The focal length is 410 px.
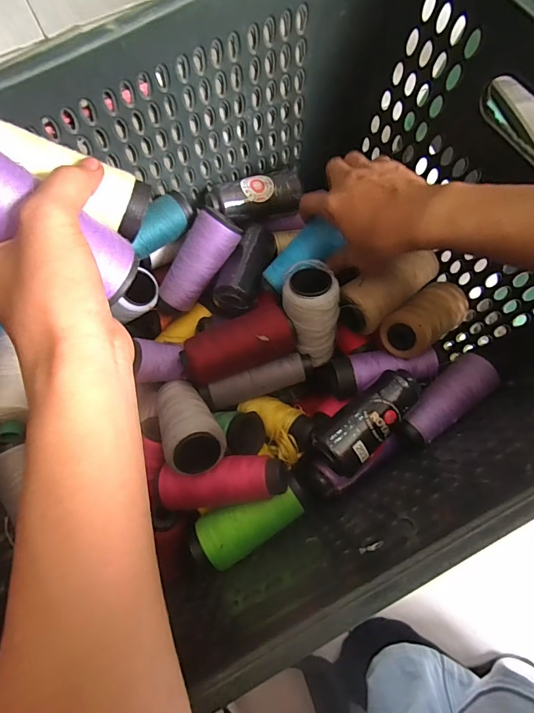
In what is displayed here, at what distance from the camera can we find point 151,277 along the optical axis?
1.445 ft

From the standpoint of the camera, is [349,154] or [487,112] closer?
[487,112]

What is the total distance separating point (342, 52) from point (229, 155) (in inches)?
5.61

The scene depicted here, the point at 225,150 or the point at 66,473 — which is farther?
the point at 225,150

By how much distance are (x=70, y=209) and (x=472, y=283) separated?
400mm

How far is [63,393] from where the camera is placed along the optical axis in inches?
6.68

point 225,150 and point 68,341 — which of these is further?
point 225,150

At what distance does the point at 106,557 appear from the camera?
160 millimetres

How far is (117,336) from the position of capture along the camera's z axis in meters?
0.20

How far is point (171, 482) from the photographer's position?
37.7cm

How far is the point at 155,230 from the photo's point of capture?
411mm

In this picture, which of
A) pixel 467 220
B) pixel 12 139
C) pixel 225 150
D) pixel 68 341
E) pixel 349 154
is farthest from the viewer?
pixel 225 150

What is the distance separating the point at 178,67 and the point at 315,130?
0.578 ft

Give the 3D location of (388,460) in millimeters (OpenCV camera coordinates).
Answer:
(121, 104, 413)

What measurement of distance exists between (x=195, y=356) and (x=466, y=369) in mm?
266

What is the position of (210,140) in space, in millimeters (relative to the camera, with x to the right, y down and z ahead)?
(-58, -219, 406)

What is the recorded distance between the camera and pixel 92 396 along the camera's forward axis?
0.579 feet

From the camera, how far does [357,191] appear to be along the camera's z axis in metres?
0.34

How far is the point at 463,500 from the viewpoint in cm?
23.4

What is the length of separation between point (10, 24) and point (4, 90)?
0.65 m

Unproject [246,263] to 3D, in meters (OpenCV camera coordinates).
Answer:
(-0.023, -0.101, 0.441)

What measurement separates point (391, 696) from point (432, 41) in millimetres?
589

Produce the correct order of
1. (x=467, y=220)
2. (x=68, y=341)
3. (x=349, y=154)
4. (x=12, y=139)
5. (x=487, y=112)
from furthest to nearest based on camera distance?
(x=349, y=154), (x=487, y=112), (x=467, y=220), (x=12, y=139), (x=68, y=341)
